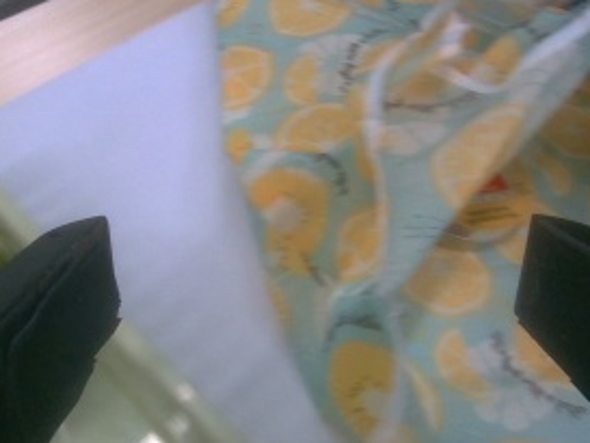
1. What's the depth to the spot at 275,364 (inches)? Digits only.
8.4
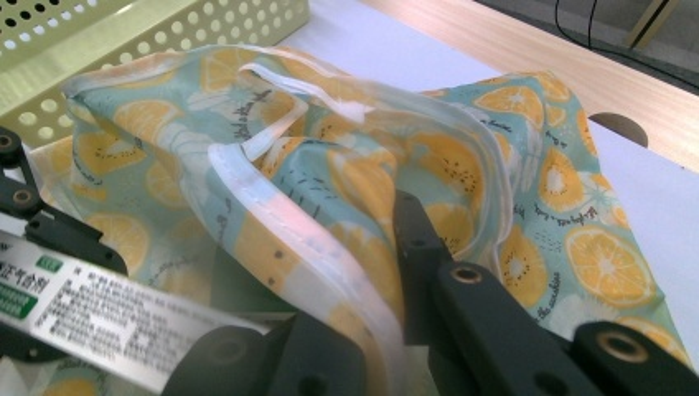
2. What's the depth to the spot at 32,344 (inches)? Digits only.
4.8
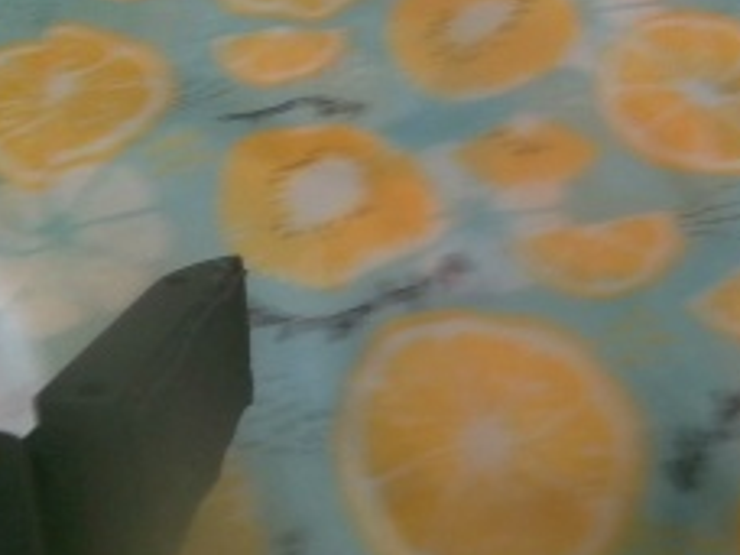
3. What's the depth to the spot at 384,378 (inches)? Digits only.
5.2
